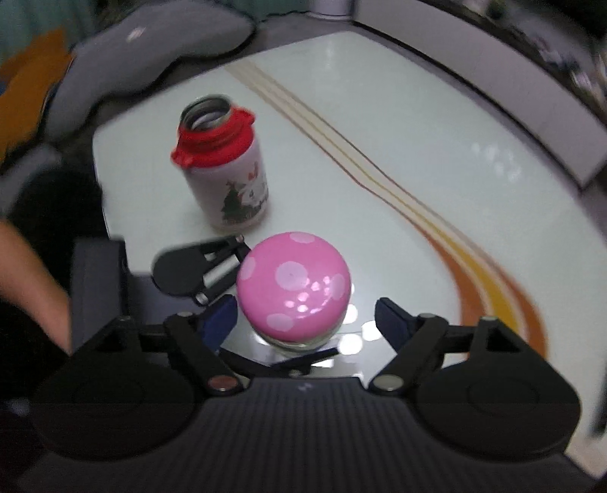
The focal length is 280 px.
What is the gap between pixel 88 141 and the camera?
761mm

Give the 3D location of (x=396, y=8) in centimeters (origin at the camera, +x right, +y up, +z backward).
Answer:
(58.6, 152.4, -128.7)

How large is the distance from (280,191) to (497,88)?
1.55m

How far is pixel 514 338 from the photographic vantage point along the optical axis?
63 millimetres

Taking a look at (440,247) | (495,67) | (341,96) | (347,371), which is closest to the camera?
(347,371)

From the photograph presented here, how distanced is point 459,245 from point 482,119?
0.31m

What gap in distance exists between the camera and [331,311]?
11.9 cm

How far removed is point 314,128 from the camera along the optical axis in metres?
0.40

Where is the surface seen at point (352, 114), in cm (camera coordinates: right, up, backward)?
(7.4, 20.5, -41.7)

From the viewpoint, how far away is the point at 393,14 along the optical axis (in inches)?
53.13

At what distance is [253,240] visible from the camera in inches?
12.41

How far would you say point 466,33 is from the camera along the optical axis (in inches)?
40.94

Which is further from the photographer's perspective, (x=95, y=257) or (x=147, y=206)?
(x=147, y=206)

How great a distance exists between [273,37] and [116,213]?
6.256ft

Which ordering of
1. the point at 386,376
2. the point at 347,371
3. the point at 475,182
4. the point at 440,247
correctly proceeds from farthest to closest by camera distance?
the point at 475,182 → the point at 440,247 → the point at 347,371 → the point at 386,376

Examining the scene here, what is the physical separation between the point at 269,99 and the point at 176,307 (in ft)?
1.28

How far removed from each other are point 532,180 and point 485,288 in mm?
248

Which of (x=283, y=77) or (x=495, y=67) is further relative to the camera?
(x=495, y=67)

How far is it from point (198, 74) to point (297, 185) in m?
0.81

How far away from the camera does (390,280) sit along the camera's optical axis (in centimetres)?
28.9

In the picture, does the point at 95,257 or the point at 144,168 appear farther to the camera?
the point at 144,168

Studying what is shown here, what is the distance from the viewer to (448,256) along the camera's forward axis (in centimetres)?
29.9

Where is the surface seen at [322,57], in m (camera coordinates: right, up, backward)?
(0.034, 0.403, -0.518)
